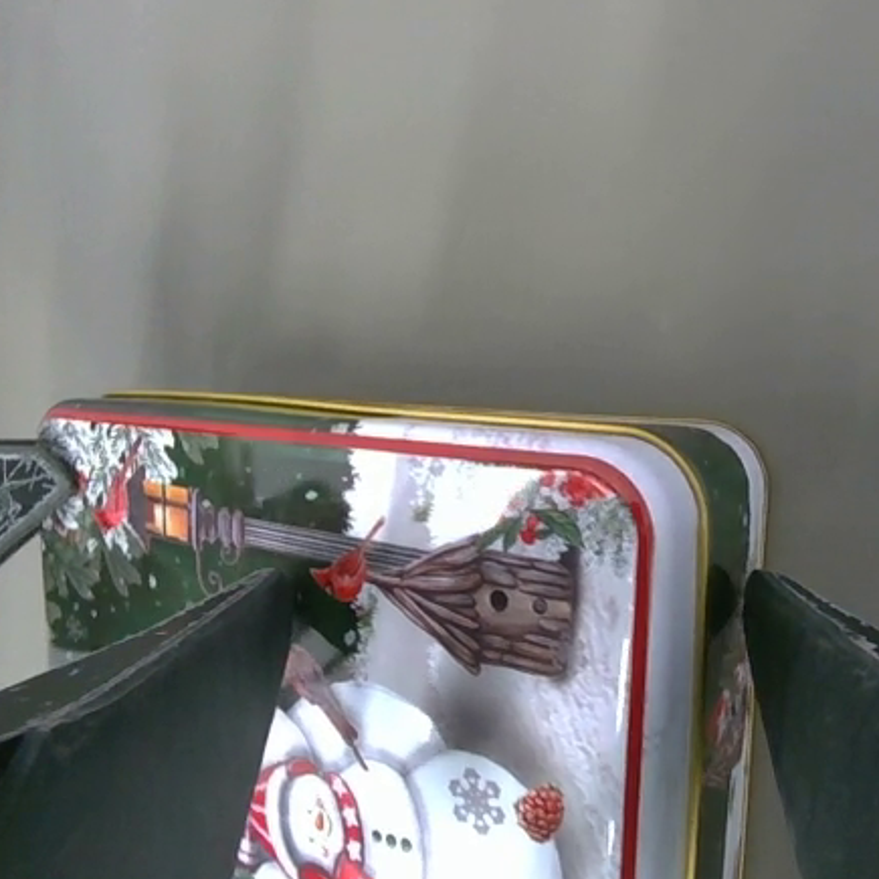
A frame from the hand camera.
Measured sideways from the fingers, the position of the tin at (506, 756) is 0.1 centimeters to the left.
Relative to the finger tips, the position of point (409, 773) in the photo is lower.
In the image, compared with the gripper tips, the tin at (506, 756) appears lower.
